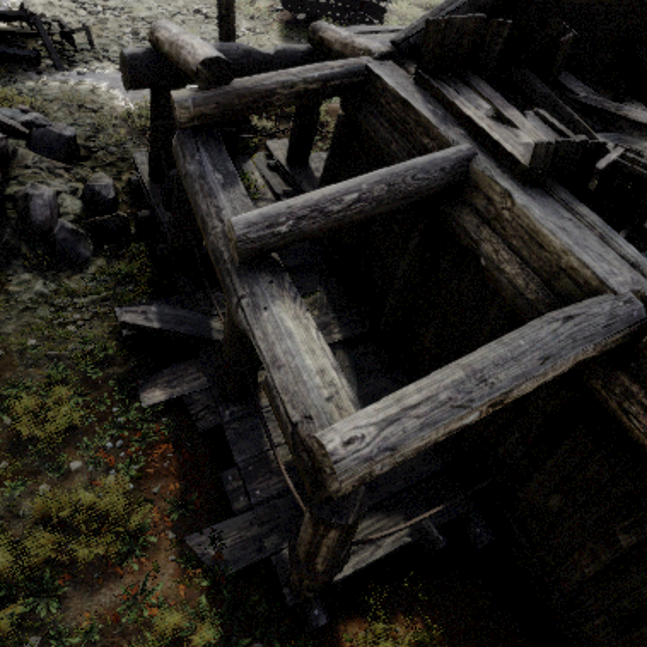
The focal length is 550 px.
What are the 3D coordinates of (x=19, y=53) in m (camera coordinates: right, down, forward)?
(-6.40, -5.83, 12.28)

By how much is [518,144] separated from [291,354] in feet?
9.89

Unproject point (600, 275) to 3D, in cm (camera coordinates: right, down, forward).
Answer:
(211, -37, 391)

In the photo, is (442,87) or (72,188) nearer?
(442,87)

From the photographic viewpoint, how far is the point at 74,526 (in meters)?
5.53

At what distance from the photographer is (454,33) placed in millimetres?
5806

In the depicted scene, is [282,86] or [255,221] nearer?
[255,221]

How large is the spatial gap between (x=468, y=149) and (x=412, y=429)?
3.06 meters

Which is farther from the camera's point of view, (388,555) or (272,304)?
(388,555)

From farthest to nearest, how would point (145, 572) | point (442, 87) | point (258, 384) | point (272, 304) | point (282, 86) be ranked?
point (258, 384) > point (282, 86) > point (442, 87) > point (145, 572) > point (272, 304)

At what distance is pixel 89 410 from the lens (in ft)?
21.1

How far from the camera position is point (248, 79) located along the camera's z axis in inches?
242

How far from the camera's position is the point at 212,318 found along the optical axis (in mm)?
7461

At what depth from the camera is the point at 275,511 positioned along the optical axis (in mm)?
5861

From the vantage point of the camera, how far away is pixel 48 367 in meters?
6.88

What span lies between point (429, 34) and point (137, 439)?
5.46 metres

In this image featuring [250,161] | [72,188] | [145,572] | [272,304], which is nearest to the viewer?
[272,304]

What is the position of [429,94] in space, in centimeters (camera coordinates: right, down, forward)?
(121, -261, 592)

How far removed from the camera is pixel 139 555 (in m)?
5.41

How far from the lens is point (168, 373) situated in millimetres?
6939

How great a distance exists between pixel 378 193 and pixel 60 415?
407cm

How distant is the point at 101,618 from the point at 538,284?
4656 millimetres

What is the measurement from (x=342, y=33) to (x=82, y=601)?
7.39 m
